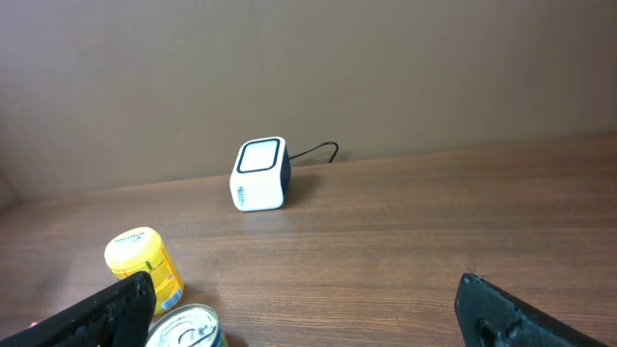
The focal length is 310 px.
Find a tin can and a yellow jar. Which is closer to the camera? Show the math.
Tin can: pixel (187, 328), depth ≈ 29.4 cm
Yellow jar: pixel (136, 252), depth ≈ 33.1 cm
Depths: 29.4 < 33.1
Closer to the camera: tin can
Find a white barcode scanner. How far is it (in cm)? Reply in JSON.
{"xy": [262, 168], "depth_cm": 52.6}
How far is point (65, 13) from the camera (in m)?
0.64
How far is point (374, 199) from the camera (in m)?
0.49
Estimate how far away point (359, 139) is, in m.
0.63
